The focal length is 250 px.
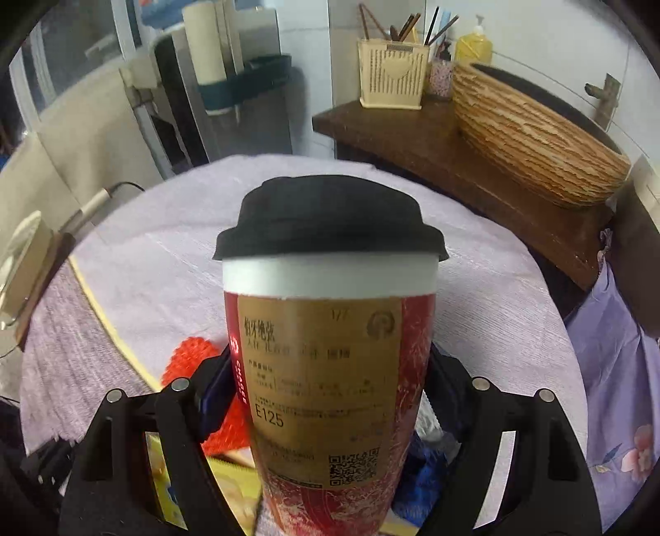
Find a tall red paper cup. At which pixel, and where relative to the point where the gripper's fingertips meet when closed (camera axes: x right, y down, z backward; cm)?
[330,371], offset (-0.1, -1.3, 7.5)

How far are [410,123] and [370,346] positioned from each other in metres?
0.48

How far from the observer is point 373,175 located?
29.3cm

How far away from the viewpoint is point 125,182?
0.56m

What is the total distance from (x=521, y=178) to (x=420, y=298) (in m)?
0.37

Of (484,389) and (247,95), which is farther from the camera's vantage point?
(247,95)

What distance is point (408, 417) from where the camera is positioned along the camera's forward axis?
0.07m

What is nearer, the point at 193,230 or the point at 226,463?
the point at 226,463

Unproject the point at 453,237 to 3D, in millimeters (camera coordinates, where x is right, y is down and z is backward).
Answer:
(126, -30, -238)

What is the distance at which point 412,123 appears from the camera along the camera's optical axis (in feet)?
1.34

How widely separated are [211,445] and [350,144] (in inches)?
18.20

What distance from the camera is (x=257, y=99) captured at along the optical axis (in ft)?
1.37

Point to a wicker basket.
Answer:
[536,136]

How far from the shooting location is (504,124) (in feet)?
0.81

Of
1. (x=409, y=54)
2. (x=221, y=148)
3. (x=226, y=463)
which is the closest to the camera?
(x=226, y=463)

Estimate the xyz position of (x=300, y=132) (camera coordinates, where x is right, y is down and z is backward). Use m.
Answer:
(-0.076, -0.341, -0.579)

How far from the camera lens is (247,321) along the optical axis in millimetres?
62

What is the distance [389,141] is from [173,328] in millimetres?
393

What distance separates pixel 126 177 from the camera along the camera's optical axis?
0.56 m
